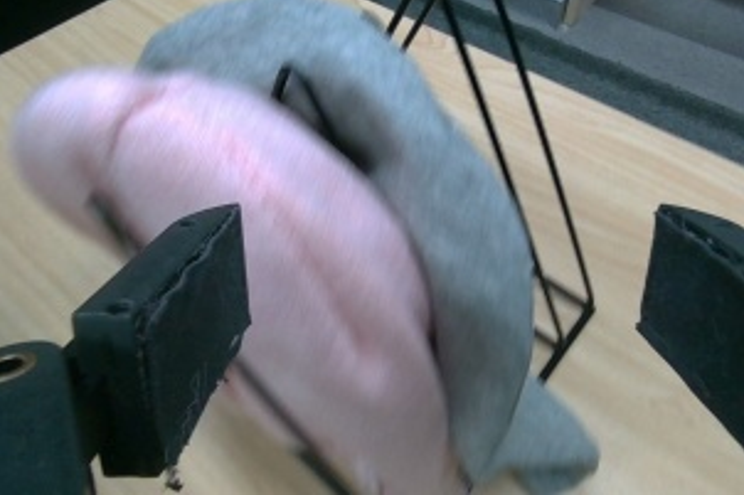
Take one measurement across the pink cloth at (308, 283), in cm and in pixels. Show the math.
Actual size ≈ 12.5 cm
Edges: (76, 74), (444, 405)
Size in the image = √((444 − 76)² + (405 − 74)²) = 495 px
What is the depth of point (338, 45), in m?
0.160
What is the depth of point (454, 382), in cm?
15.5
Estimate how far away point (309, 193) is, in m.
0.124
